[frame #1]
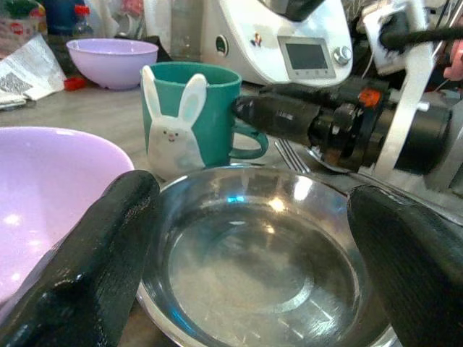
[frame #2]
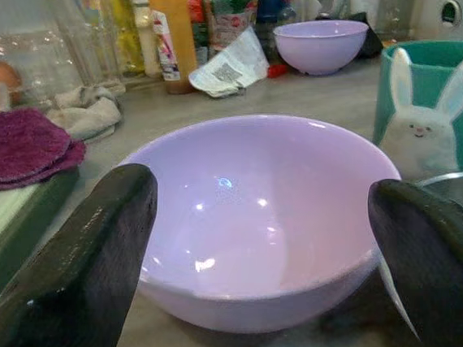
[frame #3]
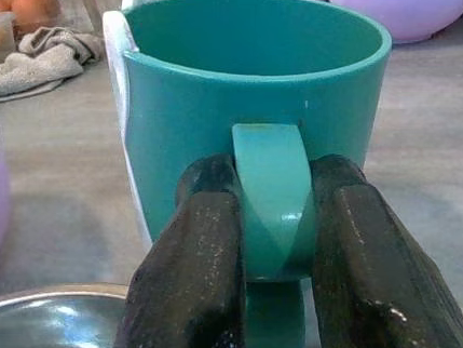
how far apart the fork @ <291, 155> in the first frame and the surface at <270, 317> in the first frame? From the fork @ <291, 155> in the first frame to the surface at <270, 317> in the first frame it is 20.1 centimeters.
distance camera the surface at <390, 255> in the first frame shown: The camera sees the surface at <390, 255> in the first frame shown at a depth of 7.5 centimeters.
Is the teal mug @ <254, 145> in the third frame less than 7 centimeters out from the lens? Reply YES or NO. NO
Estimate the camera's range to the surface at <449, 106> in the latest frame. The camera sees the surface at <449, 106> in the latest frame at a depth of 27.5 centimeters.
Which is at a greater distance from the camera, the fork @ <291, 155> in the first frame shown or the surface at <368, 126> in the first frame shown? From the camera's viewpoint, the farther of the fork @ <291, 155> in the first frame shown and the surface at <368, 126> in the first frame shown is the fork @ <291, 155> in the first frame shown.
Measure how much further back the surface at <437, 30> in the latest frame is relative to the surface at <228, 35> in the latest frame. The surface at <437, 30> in the latest frame sits deeper in the scene than the surface at <228, 35> in the latest frame, by 19.3 centimeters.
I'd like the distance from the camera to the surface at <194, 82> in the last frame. In camera coordinates, the surface at <194, 82> in the last frame has a depth of 9.8 centimeters.
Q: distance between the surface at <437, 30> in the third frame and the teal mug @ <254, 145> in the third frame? The distance from the surface at <437, 30> in the third frame to the teal mug @ <254, 145> in the third frame is 34.8 centimeters.
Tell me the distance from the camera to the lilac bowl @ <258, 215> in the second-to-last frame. The depth of the lilac bowl @ <258, 215> in the second-to-last frame is 21.6 centimeters.
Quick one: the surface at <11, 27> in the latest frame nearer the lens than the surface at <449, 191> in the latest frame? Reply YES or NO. NO
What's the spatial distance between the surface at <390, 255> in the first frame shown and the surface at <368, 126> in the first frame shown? The actual distance between the surface at <390, 255> in the first frame shown and the surface at <368, 126> in the first frame shown is close to 12.3 centimeters.
